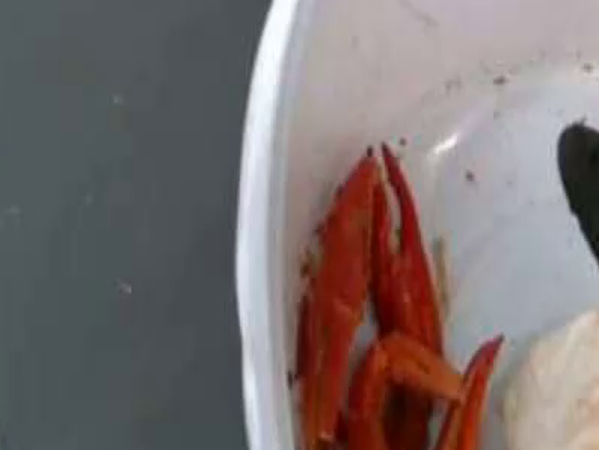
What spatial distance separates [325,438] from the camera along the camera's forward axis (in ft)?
0.601

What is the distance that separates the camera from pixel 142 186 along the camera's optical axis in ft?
0.738

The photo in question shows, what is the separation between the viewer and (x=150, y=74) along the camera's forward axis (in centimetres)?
23.7

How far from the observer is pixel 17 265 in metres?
0.209

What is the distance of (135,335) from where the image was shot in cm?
21.1

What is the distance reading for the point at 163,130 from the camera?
23.2cm

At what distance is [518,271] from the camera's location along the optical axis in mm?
220

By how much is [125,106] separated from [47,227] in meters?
0.039

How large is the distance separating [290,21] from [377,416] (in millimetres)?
81

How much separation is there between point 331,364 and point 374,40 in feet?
0.207

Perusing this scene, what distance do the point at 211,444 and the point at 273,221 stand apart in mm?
92

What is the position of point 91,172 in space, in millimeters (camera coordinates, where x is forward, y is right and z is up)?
(223, -65, 12)

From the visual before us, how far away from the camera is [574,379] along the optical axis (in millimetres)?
186

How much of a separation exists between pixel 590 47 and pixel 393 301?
3.87 inches

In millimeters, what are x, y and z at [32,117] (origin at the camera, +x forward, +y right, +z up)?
(224, -86, 26)

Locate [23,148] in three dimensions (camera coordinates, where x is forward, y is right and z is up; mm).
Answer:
(221, -87, 18)

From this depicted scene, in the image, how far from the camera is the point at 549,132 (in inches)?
9.29

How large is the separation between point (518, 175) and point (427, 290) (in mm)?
51
